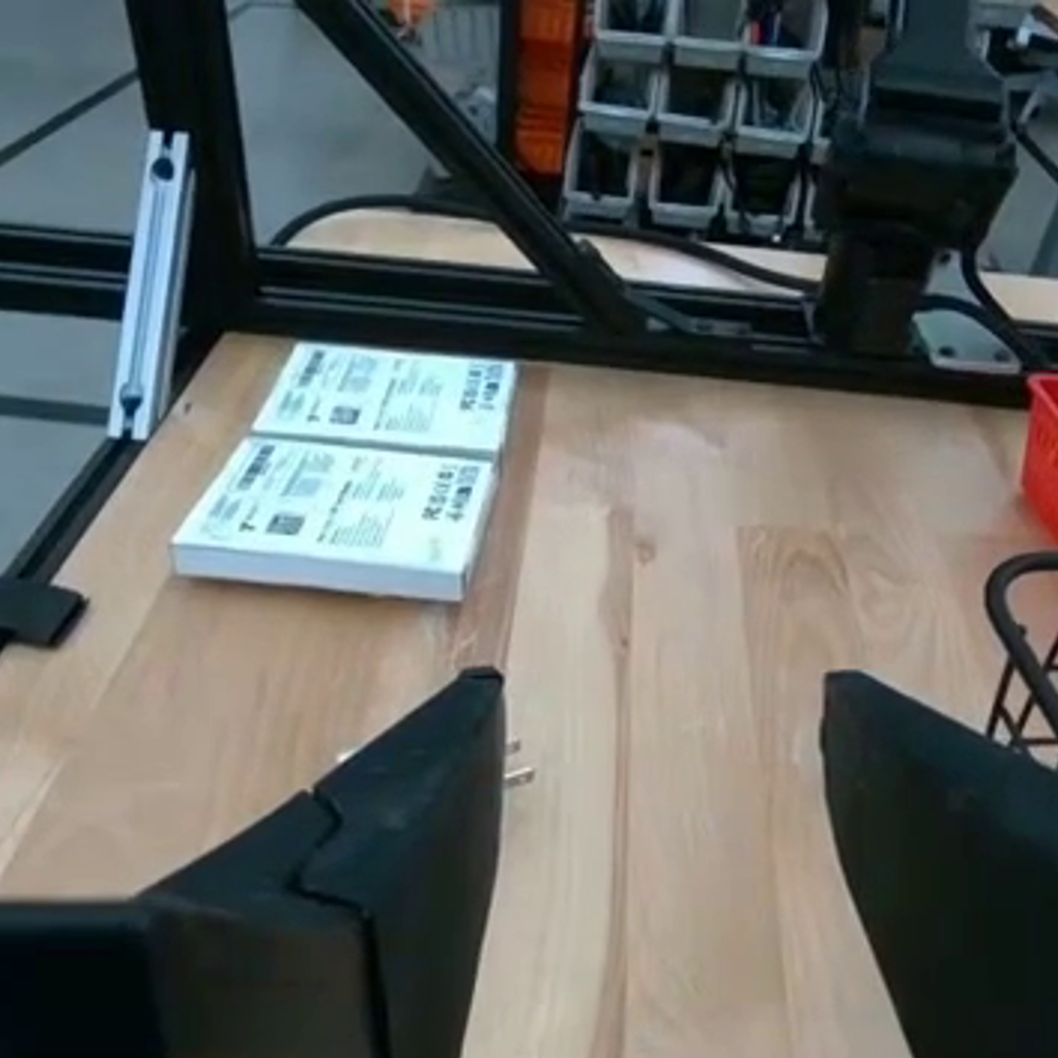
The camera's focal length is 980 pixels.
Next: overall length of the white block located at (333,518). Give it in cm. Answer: Roughly 11.5 centimetres at its longest.
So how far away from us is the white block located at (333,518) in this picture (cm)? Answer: Approximately 39.2 centimetres.
